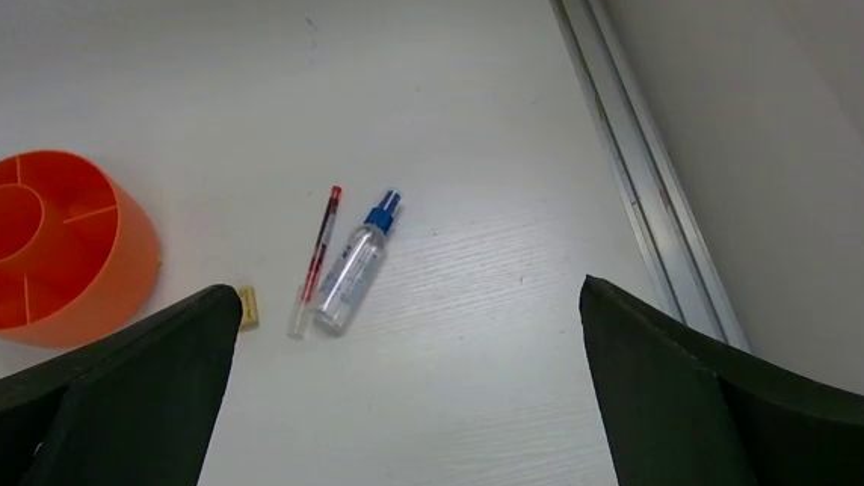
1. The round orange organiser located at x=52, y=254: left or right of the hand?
Left, that's it.
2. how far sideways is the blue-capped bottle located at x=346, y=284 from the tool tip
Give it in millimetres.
Around 62 millimetres left.
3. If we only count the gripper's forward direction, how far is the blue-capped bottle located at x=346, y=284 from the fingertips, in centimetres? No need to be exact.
About 20 centimetres along the axis.
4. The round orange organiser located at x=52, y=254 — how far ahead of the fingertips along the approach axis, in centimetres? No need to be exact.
Something like 18 centimetres.
